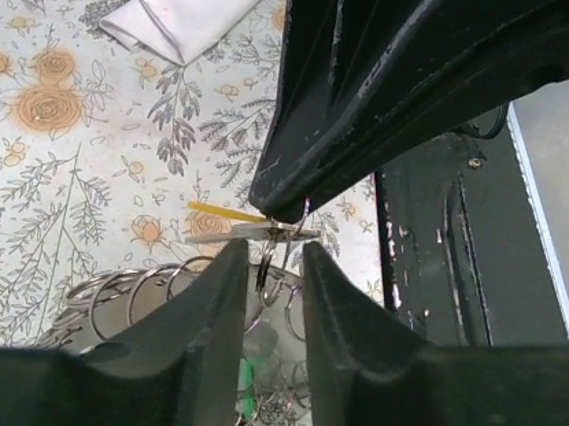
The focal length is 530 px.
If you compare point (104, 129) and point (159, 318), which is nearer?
point (159, 318)

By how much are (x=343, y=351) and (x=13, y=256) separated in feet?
0.916

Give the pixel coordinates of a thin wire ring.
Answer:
(268, 258)

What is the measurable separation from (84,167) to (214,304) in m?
0.274

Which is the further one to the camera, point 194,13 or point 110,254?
point 194,13

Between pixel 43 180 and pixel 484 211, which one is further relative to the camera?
pixel 484 211

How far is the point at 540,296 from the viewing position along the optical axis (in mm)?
361

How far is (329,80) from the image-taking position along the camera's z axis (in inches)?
5.14

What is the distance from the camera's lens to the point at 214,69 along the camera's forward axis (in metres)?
0.410

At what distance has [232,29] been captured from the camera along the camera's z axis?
1.434 feet

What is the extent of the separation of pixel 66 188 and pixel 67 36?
137 millimetres

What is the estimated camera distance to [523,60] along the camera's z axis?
0.353 feet

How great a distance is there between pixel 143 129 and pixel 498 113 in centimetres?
28.9

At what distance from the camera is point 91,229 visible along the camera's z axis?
0.322m

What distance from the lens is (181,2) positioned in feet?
1.380

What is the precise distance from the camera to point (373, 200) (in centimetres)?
37.8

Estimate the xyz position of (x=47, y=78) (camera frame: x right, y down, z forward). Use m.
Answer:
(-0.168, -0.095, 0.371)

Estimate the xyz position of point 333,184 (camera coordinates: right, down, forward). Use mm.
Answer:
(13, -7, 137)
